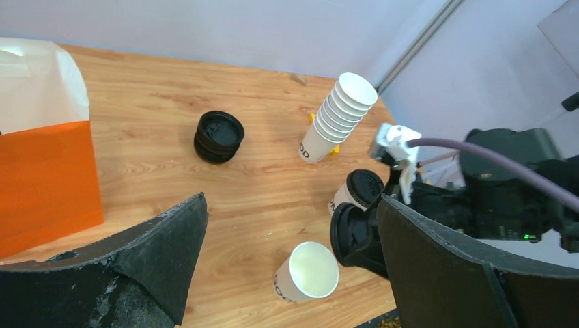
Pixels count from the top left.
1. After applying np.flipud to the image, which would appear lower, the top cup at pixel (354, 89) or the black lid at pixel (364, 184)?
the top cup
2. In a top-to-bottom list of what's in the photo, would the black lid be placed after the top cup at pixel (354, 89)?
yes
